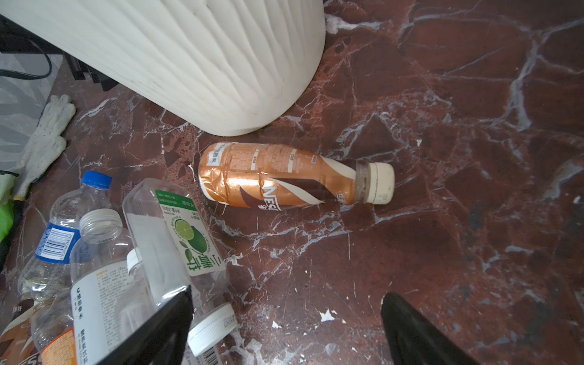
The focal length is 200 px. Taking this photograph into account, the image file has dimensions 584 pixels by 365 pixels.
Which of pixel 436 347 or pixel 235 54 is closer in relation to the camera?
pixel 436 347

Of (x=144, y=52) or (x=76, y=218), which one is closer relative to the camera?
(x=144, y=52)

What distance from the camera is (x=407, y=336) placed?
0.243 feet

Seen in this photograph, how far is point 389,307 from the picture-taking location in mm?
86

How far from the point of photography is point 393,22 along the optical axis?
0.217 meters

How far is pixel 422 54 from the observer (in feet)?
0.653

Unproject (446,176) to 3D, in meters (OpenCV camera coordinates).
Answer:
(0.135, -0.006, 0.170)

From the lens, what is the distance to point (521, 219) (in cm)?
14.9

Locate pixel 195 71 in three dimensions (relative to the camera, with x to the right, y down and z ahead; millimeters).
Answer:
(-65, -78, 151)

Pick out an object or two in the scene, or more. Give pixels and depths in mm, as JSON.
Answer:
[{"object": "brown-labelled bottle", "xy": [277, 176], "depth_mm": 164}]

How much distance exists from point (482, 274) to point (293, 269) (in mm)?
146

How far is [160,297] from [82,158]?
361mm

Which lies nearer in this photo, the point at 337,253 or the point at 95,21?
the point at 95,21

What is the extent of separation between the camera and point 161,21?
0.116 m

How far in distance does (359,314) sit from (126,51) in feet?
0.814

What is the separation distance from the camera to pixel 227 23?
0.419 ft

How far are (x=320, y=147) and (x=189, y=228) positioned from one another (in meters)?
0.157

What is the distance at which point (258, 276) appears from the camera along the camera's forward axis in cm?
20.9
